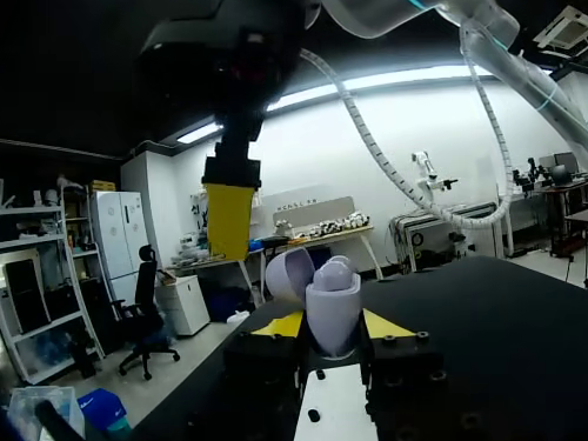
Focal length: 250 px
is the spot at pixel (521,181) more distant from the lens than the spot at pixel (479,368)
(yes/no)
yes
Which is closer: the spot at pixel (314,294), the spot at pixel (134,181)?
the spot at pixel (314,294)
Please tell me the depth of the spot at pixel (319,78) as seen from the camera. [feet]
8.8 feet
